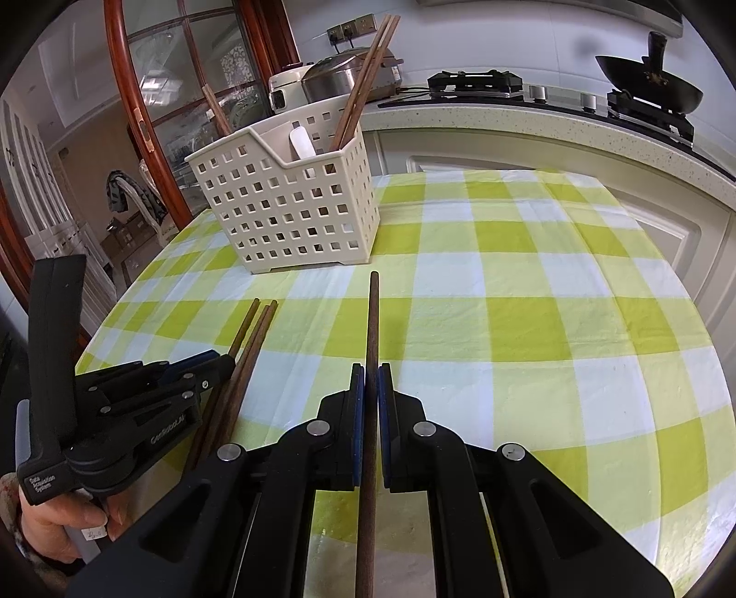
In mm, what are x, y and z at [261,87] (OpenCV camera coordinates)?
(-552, -1104, 1054)

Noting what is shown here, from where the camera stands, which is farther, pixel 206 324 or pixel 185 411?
pixel 206 324

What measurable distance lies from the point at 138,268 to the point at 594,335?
4.104 meters

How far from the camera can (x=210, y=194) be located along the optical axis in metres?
0.222

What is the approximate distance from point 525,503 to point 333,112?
29.7cm

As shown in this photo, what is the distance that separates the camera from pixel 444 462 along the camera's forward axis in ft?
0.210

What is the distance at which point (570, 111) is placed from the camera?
12.03 inches

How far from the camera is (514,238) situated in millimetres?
243

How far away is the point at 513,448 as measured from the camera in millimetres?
66

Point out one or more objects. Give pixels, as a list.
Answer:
- single chopstick (373, 323)

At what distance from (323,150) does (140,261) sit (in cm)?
410.7

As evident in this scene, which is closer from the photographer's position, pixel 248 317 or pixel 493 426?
pixel 493 426

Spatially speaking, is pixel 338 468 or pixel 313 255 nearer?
pixel 338 468

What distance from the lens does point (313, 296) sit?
24.4cm

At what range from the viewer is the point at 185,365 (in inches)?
6.64

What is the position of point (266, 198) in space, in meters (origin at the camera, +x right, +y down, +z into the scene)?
(-0.089, -0.090, 0.220)

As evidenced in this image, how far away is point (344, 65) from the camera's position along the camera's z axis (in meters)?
0.620

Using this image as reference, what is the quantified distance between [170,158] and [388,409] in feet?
4.363
